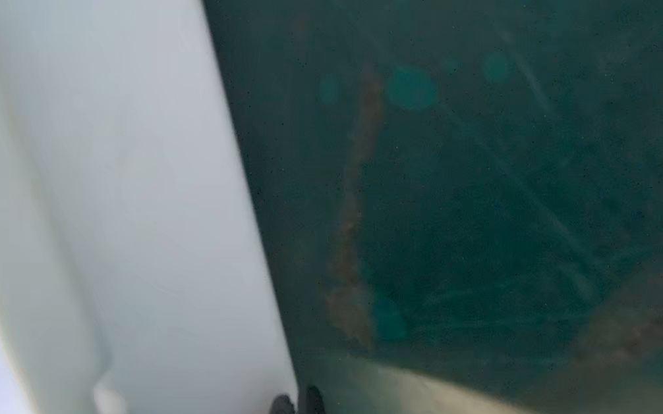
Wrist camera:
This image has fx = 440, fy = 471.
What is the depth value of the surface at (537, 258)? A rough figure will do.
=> Approx. 75 mm
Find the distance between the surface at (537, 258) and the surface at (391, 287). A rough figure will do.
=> Approx. 26 mm
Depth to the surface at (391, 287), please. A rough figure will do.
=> Approx. 90 mm
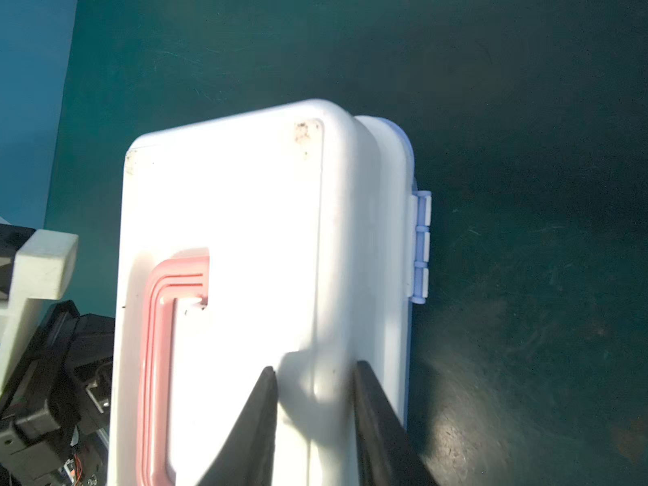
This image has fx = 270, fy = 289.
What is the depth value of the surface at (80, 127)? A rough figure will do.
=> Approx. 419 mm
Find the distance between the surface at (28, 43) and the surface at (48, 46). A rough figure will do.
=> Approx. 25 mm
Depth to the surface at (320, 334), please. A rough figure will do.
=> Approx. 88 mm
